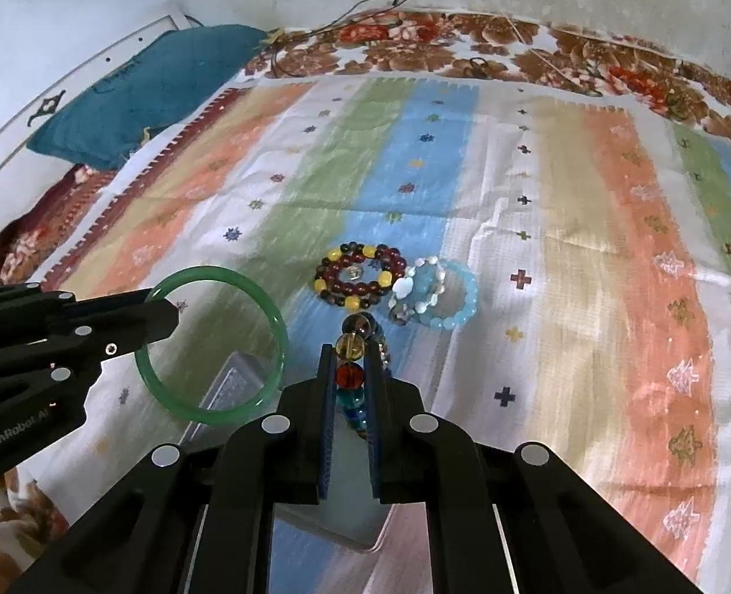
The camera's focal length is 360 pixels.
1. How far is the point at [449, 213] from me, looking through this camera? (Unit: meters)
Roughly 0.373 m.
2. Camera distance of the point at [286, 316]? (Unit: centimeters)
33.0 cm.
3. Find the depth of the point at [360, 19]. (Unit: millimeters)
It's 748 mm away.
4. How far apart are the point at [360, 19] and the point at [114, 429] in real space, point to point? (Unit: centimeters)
103.1 cm or so.
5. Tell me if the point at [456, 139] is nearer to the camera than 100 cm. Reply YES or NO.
YES
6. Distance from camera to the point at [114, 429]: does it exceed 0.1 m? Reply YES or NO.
YES
